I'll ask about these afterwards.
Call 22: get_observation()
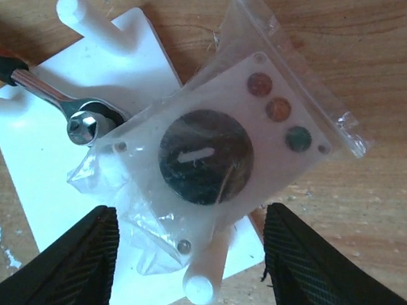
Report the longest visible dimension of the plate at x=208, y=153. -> approximately 0.092 m
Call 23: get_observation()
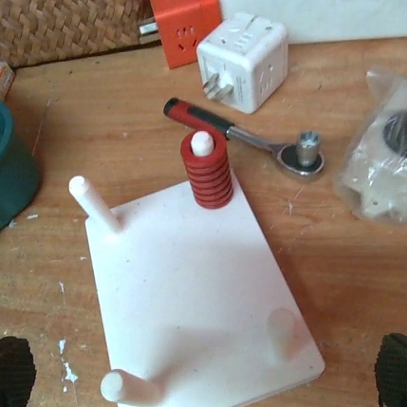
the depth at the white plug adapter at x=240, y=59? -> approximately 0.284 m
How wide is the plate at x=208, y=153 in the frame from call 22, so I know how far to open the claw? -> approximately 0.058 m
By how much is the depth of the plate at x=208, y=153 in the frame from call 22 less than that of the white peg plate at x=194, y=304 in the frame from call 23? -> 0.120 m
